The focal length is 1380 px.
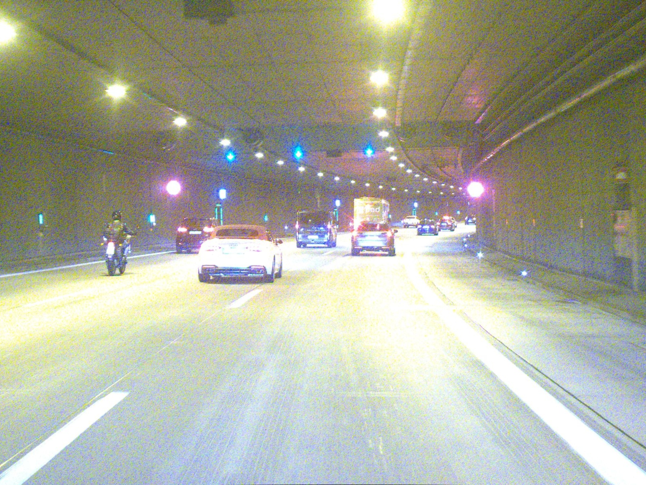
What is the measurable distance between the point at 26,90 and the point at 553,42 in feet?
46.4

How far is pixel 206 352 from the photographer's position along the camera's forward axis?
52.0ft

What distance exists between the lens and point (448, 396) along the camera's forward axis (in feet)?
39.6

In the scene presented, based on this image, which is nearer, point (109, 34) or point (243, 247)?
point (109, 34)

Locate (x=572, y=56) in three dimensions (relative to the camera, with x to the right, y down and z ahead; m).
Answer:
(5.77, -4.26, 31.92)

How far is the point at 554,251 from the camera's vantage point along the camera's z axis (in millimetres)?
39997

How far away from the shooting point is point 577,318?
71.3 ft

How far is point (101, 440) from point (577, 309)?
51.1 feet

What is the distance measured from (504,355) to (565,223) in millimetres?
21859

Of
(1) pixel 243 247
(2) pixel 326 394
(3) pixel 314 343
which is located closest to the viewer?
(2) pixel 326 394

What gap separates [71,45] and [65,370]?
44.5ft

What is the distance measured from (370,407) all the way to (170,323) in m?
9.04

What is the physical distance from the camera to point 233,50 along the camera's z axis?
94.0 feet

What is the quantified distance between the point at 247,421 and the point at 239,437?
926 millimetres

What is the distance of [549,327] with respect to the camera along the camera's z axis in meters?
20.0

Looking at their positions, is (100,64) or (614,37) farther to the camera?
(100,64)

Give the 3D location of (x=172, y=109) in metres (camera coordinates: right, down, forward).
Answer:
(-4.73, -4.14, 43.34)

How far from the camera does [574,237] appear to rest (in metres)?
35.1

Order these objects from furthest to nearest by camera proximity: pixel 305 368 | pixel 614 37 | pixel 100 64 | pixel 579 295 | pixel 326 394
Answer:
1. pixel 100 64
2. pixel 579 295
3. pixel 614 37
4. pixel 305 368
5. pixel 326 394

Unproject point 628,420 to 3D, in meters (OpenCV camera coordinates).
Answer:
(2.37, 1.37, 10.71)

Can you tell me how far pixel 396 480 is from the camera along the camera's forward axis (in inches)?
325

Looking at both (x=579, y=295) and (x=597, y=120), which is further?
(x=597, y=120)

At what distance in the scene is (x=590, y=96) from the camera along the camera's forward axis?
29.6 m
